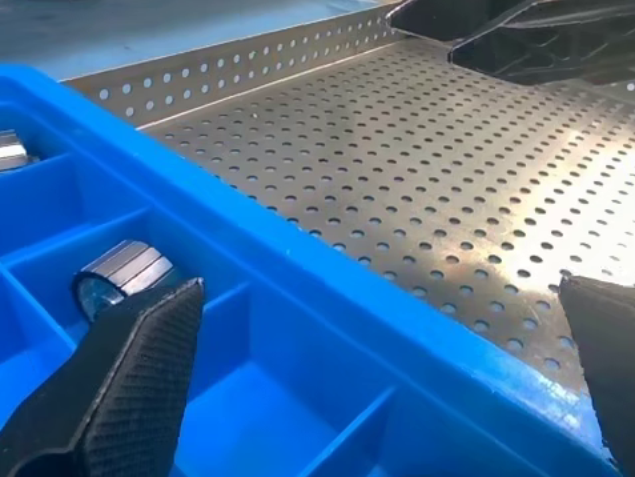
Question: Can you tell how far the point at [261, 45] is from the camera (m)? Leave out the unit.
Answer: 0.39

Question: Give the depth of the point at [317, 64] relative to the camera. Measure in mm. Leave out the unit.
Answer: 443

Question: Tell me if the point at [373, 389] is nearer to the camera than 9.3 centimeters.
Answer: No

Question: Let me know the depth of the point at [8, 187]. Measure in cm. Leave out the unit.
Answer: 20

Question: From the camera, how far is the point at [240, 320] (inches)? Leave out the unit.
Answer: 7

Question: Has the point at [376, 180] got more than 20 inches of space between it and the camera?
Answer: No

